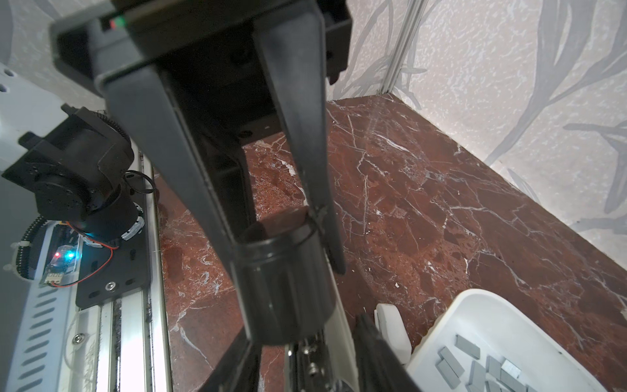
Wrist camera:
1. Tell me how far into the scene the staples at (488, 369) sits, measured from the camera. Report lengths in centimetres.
Roughly 26.3cm
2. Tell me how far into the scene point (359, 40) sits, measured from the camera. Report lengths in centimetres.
Roughly 63.4cm
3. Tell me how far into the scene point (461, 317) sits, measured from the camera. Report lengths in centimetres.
Roughly 28.5cm
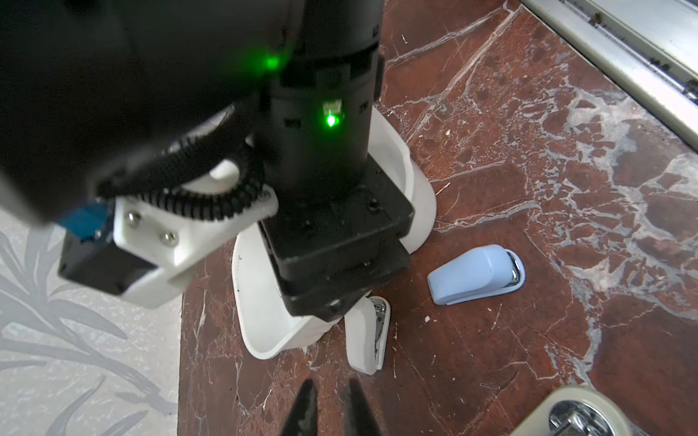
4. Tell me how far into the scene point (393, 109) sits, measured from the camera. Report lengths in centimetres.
Roughly 32.5cm
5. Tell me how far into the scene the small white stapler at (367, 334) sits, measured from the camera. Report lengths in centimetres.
Roughly 23.9cm
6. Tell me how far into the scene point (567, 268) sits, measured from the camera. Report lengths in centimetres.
Roughly 19.1cm
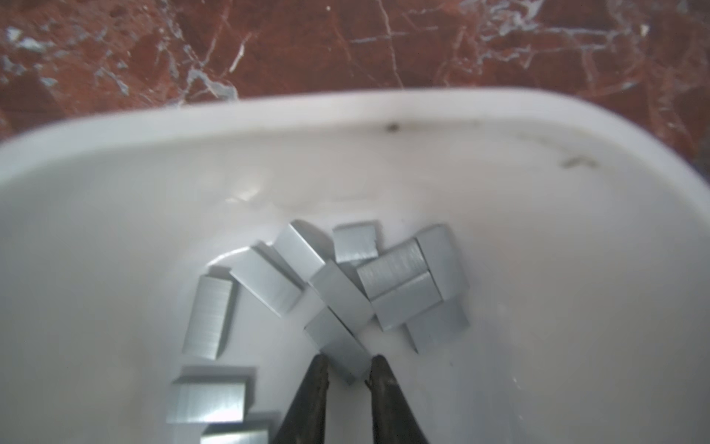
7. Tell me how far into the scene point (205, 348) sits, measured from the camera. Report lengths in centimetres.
Roughly 8.9cm
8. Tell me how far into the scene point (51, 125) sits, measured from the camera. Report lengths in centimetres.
Roughly 10.3cm
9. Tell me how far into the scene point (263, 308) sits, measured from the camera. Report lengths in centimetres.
Roughly 9.6cm
